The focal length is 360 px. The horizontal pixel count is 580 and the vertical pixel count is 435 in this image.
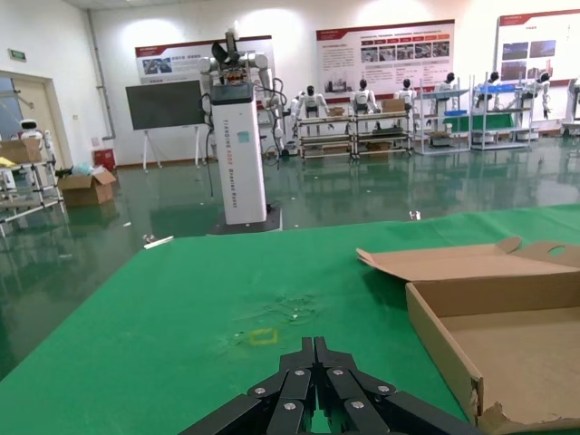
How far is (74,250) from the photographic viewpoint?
311.0 cm

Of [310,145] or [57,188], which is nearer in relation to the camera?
[57,188]

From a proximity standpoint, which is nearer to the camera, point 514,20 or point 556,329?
point 556,329

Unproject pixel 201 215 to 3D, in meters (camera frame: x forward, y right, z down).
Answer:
(3.816, -0.920, -0.006)

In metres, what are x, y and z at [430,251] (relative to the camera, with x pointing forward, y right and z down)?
(0.725, 0.293, 0.073)

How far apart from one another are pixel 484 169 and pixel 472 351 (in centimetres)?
465.0

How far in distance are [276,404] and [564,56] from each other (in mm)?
8056

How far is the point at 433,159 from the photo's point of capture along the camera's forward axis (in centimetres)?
517.3

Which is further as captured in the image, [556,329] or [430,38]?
[430,38]

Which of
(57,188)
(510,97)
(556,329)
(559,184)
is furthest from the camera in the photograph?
(510,97)

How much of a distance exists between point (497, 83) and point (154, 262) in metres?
6.82

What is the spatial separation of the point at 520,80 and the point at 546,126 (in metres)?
0.95

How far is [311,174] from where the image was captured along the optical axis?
4.90 m

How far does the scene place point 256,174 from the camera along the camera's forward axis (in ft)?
9.21

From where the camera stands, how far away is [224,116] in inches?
103.64

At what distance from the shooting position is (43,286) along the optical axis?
2.52 metres

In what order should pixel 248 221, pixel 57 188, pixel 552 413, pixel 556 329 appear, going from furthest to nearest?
pixel 57 188 → pixel 248 221 → pixel 556 329 → pixel 552 413

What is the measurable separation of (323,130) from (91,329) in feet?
18.36

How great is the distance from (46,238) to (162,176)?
8.104ft

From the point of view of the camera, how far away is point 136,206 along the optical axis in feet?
14.09

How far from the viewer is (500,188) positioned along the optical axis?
3723mm

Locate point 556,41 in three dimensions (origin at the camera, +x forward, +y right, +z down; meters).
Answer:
(5.973, 4.571, -2.962)

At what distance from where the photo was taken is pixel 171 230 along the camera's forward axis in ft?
11.28
